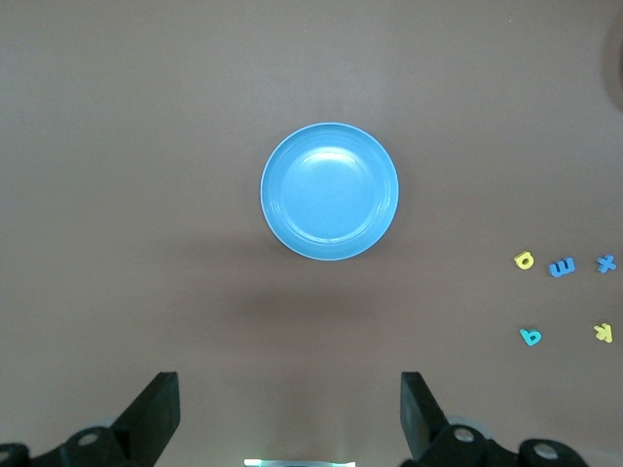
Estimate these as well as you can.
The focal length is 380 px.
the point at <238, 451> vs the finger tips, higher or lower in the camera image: lower
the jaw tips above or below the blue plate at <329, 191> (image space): below
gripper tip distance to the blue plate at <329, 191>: 16in
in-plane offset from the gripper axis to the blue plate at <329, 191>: right 1in; up 4in
